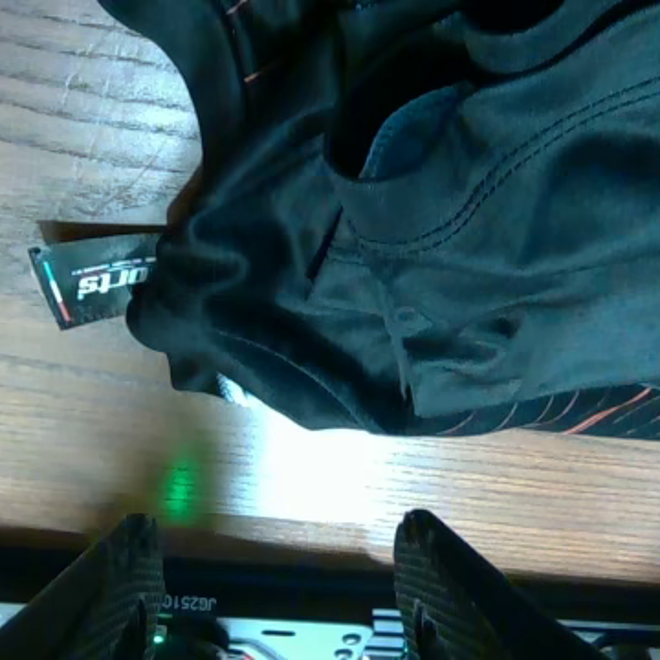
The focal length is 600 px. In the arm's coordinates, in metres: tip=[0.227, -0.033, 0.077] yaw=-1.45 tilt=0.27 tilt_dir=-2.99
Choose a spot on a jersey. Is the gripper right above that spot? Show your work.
Jersey: at (550, 220)
Where the gripper would land: (275, 253)
Offset right in the image ≈ 0.065 m
Offset up in the image ≈ 0.016 m
Image right, in the arm's axes = (cos(yaw), sin(yaw)) = (cos(-1.45), sin(-1.45)) = (0.121, -0.993)
Image up, in the arm's axes = (-sin(yaw), cos(yaw)) = (0.993, 0.121)
Move = offset right · image right + offset up · image up = 0.065 · (0.121, -0.993) + 0.016 · (0.993, 0.121) = (0.024, -0.063) m
New position = tip + move = (0.227, -0.033) + (0.024, -0.063) = (0.251, -0.096) m
Distance to move = √(0.024² + (-0.063)²) = 0.067 m
Lined up (within 0.02 m)? 0.067 ≥ 0.02, so no
